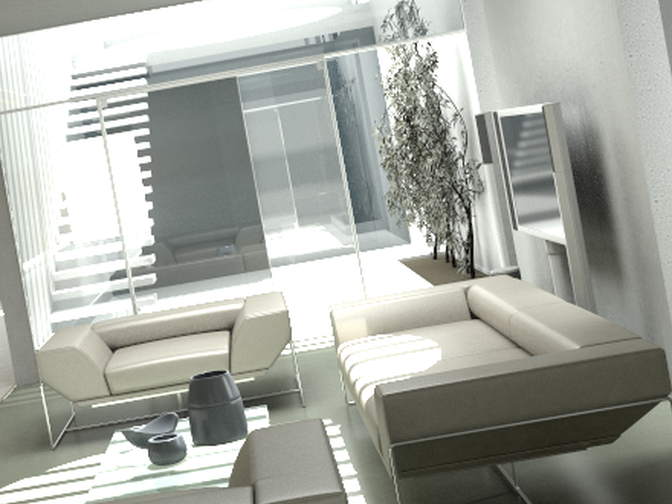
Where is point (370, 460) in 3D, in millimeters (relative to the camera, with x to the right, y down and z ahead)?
(151, 955, 6357)

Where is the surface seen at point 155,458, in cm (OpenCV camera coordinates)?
(-80, 91, 597)

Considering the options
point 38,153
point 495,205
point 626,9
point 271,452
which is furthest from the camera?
point 38,153

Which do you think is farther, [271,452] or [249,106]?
[249,106]

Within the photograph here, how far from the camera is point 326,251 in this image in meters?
10.5

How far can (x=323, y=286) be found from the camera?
34.4 feet

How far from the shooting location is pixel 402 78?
12.2 m

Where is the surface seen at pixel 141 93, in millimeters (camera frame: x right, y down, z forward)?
(-1494, -1214, 10282)

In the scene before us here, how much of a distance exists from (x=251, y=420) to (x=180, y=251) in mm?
3899

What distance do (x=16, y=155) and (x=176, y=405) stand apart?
113 inches

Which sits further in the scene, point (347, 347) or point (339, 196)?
point (339, 196)

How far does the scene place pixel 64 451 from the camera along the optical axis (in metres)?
7.65

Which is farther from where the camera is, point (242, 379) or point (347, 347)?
point (242, 379)

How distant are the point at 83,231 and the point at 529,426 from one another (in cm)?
607

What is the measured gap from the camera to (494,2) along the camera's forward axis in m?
9.25

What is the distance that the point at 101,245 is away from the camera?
1039 centimetres

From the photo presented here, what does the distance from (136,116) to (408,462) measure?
5.86m

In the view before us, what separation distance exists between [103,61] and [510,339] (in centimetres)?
497

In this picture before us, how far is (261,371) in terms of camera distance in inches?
306

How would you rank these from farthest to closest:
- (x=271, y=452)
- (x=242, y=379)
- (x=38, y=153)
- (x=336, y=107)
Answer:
(x=336, y=107) > (x=38, y=153) > (x=242, y=379) > (x=271, y=452)

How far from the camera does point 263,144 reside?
1038 cm

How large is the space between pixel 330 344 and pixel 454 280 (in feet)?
6.36

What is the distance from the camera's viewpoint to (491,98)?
1052cm
